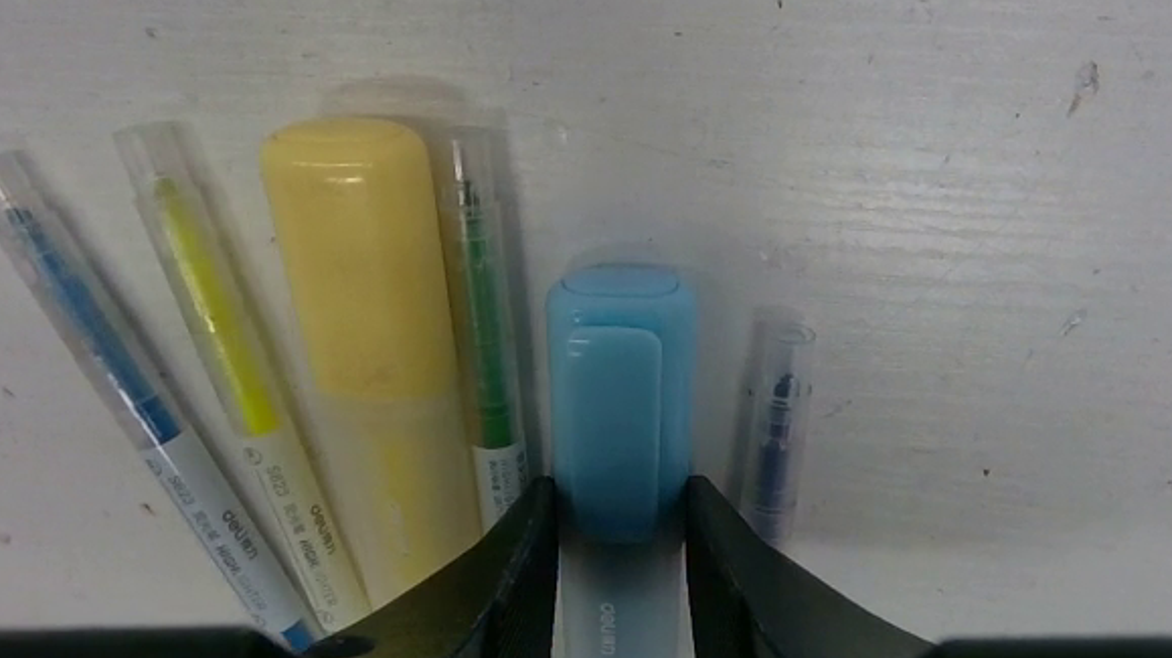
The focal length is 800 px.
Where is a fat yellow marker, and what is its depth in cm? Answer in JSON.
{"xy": [347, 181], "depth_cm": 10.9}
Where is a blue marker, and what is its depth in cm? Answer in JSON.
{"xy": [622, 320], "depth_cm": 12.1}
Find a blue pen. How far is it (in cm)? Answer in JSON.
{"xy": [45, 256], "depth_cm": 13.2}
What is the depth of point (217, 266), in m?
0.132
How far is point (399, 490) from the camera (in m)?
0.138
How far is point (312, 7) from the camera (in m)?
0.112
